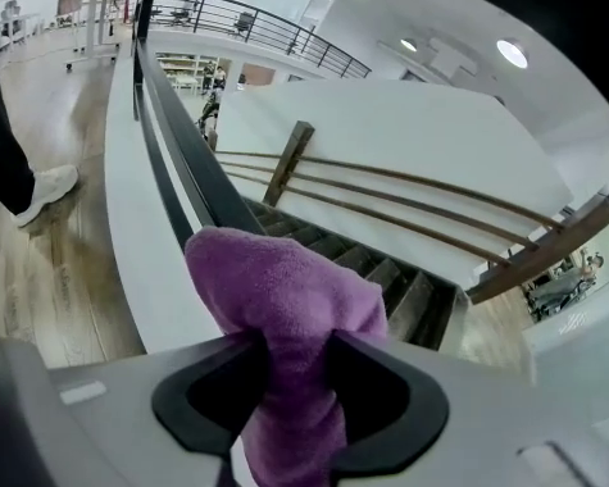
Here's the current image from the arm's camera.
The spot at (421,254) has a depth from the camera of 4 feet.
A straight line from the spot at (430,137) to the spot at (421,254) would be 3 feet long.
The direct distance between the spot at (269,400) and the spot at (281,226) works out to 6 feet.
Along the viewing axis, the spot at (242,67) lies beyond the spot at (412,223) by 7 feet.
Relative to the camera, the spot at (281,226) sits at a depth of 6 feet.
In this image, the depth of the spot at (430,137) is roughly 4 feet.
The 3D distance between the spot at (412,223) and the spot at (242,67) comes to 17 feet.
